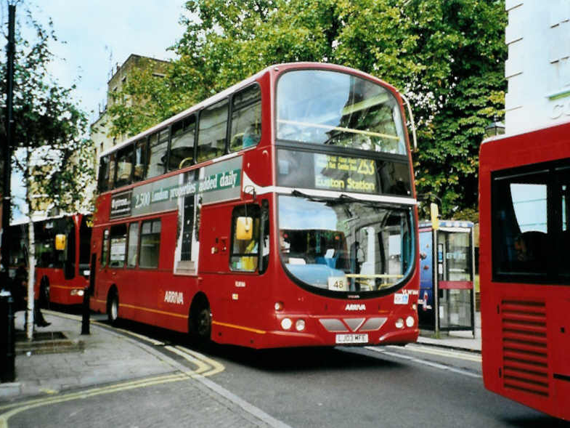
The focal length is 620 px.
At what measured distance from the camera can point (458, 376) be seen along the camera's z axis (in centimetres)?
827

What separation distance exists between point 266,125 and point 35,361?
16.3 ft

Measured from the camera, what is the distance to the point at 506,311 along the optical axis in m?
5.64

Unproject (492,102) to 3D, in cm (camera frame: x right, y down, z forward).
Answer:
(685, -369, 2016)

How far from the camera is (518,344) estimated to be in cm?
549

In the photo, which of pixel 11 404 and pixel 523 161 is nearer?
pixel 523 161

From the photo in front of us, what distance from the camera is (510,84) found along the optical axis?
12392mm

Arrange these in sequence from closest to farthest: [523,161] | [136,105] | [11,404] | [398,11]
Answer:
[523,161] < [11,404] < [398,11] < [136,105]

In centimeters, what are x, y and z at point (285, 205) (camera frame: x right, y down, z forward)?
(0, -12, 858)

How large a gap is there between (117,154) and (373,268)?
8.97 meters

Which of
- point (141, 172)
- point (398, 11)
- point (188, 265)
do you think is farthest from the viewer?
point (398, 11)

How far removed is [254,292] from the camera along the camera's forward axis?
8.83 m

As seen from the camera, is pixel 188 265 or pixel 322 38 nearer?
pixel 188 265

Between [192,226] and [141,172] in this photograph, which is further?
[141,172]

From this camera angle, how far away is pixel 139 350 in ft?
34.5

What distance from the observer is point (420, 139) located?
2102 cm

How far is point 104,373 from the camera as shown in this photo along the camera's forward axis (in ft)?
27.8

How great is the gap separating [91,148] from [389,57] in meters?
10.4

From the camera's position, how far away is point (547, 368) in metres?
5.19

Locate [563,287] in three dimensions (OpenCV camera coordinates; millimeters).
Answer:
(2296, 604, 5020)

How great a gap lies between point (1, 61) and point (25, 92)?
1.63 meters

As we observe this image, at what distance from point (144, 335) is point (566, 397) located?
1018cm

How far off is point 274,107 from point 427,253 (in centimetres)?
694
